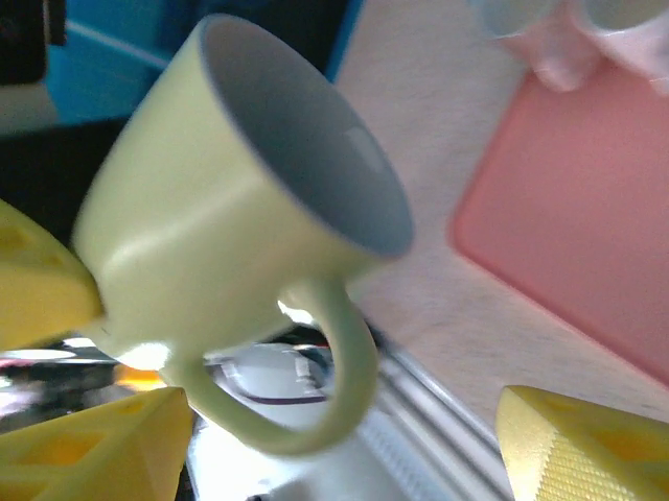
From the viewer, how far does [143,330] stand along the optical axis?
114 mm

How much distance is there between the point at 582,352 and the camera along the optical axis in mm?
337

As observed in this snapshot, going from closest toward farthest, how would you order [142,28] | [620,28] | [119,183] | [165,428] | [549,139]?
[165,428], [119,183], [620,28], [549,139], [142,28]

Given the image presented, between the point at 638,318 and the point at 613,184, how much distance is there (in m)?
0.112

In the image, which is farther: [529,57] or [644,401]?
[529,57]

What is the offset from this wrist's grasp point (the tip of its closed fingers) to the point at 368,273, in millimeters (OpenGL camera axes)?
(7, 30, -8)

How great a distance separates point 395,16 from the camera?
2.063 ft

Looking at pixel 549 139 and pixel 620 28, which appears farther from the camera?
pixel 549 139

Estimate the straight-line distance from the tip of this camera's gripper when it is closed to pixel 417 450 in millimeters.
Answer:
415

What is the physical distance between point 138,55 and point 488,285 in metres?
0.618

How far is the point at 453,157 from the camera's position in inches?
19.19

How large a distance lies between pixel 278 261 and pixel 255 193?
1.7 cm

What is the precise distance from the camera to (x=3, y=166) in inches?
6.20

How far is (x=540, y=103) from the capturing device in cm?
40.3

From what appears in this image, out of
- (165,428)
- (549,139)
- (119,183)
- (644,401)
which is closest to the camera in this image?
(165,428)

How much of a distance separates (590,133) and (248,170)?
382 millimetres

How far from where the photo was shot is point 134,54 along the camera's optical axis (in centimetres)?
63.1

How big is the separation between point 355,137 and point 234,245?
0.252ft

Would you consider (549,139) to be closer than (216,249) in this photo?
No

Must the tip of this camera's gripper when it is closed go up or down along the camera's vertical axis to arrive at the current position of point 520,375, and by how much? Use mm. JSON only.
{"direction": "down", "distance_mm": 77}

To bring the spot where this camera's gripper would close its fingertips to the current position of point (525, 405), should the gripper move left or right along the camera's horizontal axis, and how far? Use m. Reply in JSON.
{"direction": "right", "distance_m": 0.036}

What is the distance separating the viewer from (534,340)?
37.1 cm

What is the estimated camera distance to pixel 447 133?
500 millimetres

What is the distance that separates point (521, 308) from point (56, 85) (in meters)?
0.693

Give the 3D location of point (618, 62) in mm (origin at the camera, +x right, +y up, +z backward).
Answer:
(244, 167, -350)

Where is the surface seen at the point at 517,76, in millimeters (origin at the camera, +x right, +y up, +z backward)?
(194, 190, -433)

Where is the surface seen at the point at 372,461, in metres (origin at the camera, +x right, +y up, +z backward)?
(0.045, -0.258, -0.506)
